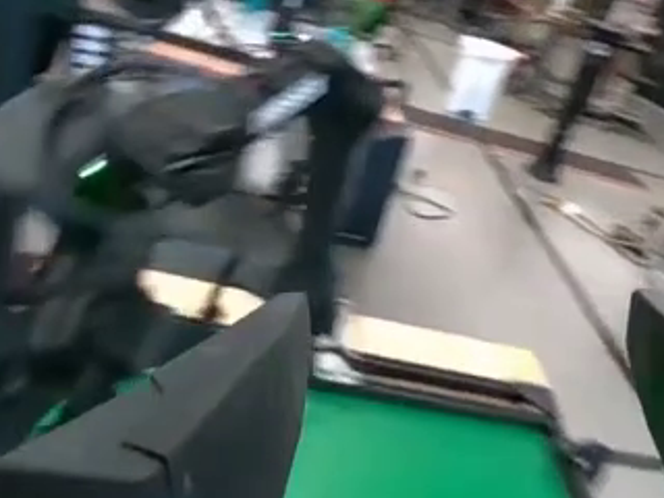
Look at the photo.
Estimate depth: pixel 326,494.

Roughly 29.4 in

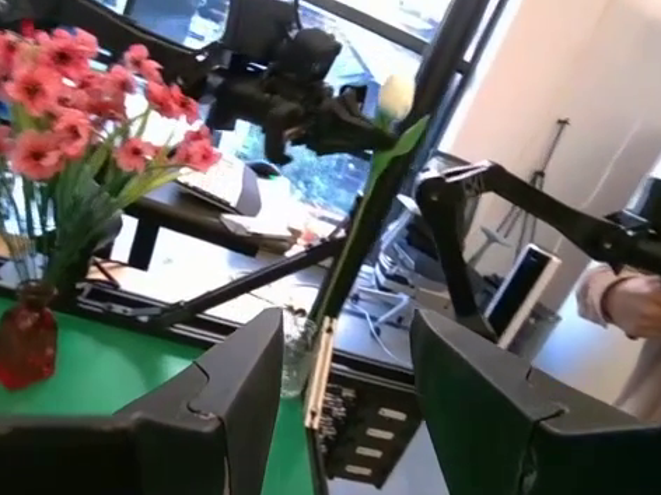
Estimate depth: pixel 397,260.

Roughly 116.3 in

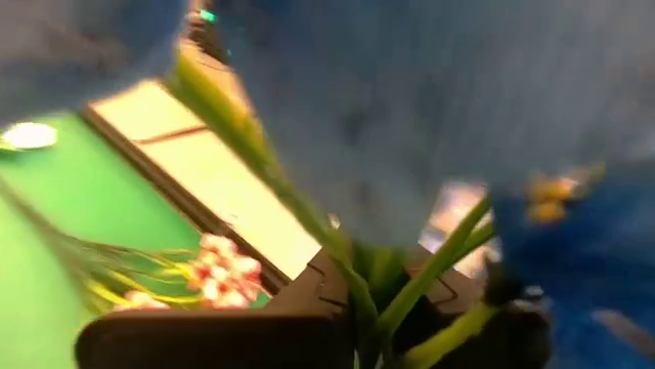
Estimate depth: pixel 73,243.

Roughly 13.8 in

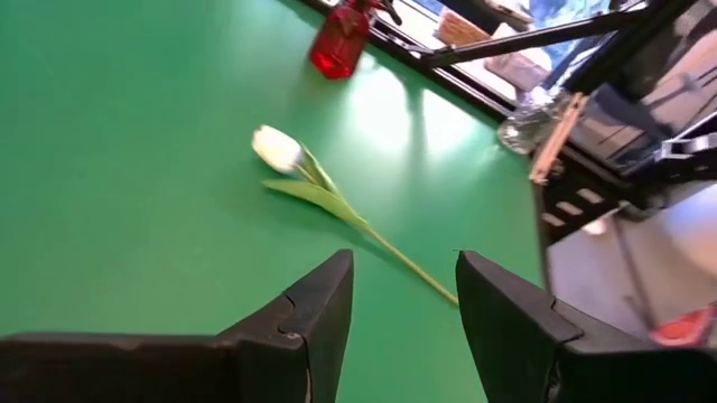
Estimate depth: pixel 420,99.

Roughly 22.0 in

